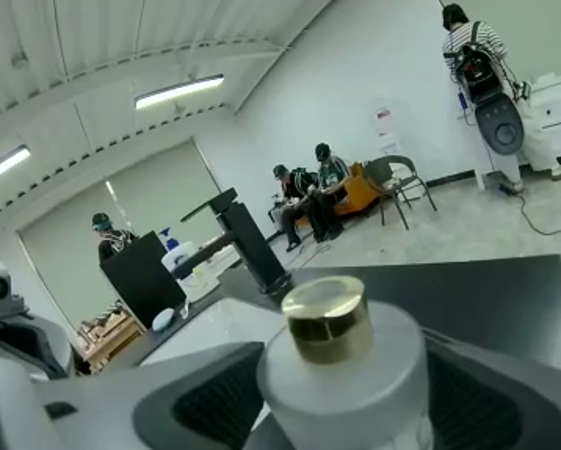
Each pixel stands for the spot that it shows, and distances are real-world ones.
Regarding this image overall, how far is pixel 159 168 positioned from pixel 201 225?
4.067ft

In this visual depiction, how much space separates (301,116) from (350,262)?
8.142ft

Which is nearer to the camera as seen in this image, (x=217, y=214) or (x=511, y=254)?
(x=217, y=214)

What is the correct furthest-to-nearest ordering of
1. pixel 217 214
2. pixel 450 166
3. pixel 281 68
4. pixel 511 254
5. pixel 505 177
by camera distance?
1. pixel 281 68
2. pixel 450 166
3. pixel 505 177
4. pixel 511 254
5. pixel 217 214

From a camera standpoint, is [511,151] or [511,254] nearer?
[511,254]

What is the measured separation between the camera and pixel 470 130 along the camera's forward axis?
1.52 metres

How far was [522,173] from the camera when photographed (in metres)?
1.42

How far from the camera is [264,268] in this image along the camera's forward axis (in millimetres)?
399

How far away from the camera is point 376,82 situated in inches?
93.53

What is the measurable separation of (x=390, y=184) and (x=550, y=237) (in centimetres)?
155.3

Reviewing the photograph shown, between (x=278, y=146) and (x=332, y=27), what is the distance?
2.13 m

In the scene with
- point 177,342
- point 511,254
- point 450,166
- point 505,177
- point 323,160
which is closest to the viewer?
point 177,342

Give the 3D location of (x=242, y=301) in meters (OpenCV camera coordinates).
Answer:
(-0.078, 0.148, 0.459)

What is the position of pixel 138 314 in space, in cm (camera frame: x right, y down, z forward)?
(-75.3, 44.7, 116.1)

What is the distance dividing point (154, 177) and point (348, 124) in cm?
332.4

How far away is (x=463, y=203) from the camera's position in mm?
1691

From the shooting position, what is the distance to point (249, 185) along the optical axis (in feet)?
15.48

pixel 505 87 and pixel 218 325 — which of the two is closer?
pixel 218 325

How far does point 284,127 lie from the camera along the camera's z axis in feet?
12.55

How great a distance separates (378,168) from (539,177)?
4.932ft

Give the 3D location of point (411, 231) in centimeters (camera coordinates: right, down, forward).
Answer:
(113.5, 5.3, 184.9)

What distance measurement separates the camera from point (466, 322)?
126 millimetres

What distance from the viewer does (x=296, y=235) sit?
3.30 meters
